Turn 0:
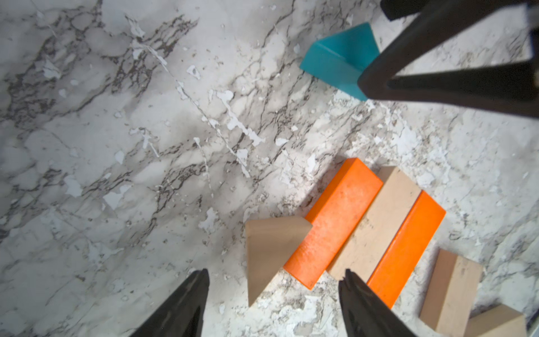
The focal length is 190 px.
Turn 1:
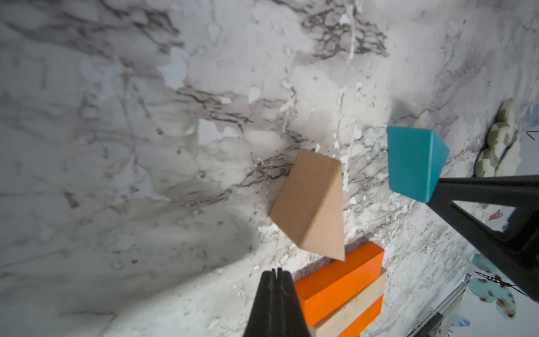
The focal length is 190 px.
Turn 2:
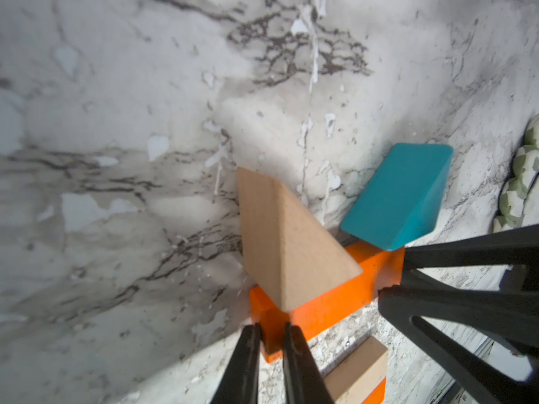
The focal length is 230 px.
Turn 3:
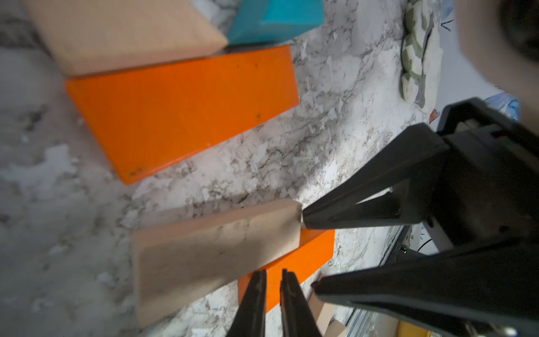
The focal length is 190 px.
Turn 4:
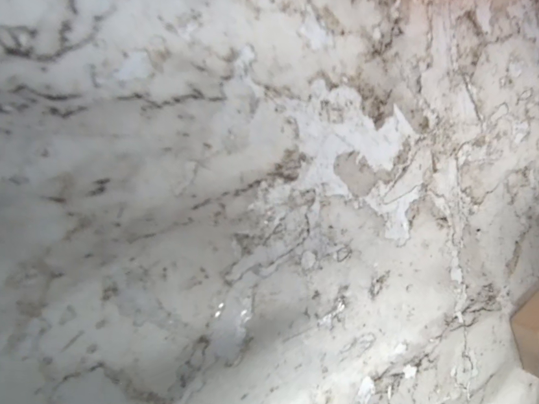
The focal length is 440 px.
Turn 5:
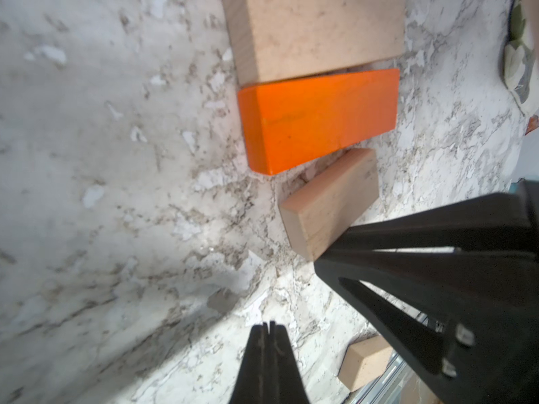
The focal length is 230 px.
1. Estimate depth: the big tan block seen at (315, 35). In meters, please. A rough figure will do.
0.08 m
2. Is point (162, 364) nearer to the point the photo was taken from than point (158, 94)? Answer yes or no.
no
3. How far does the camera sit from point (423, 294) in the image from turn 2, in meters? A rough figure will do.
0.10 m
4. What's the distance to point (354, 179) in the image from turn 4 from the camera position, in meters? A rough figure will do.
0.13 m
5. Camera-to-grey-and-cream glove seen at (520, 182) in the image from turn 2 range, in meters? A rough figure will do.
0.27 m
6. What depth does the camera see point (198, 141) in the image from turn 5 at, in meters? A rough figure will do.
0.08 m
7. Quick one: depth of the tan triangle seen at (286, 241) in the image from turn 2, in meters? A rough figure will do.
0.06 m
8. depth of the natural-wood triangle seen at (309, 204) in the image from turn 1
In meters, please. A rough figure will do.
0.09 m
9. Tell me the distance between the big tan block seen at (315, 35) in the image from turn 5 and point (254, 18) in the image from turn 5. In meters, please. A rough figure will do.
0.03 m
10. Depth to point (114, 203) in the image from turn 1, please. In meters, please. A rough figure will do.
0.07 m
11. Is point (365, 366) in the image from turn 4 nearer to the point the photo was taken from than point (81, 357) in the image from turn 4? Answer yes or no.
no
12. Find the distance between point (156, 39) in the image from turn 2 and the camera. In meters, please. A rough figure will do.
0.06 m
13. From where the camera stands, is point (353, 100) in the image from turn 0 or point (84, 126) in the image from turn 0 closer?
point (84, 126) in the image from turn 0
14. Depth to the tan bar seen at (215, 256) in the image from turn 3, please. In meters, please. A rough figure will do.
0.08 m
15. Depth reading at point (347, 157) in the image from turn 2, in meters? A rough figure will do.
0.11 m
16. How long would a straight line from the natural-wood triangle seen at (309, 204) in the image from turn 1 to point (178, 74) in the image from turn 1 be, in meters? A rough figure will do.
0.07 m
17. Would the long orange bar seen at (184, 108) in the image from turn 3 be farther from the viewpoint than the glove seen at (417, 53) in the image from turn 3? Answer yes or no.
no
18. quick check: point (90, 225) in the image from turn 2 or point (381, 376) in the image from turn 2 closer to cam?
point (90, 225) in the image from turn 2
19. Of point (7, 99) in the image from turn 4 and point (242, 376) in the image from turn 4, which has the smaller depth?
point (7, 99) in the image from turn 4
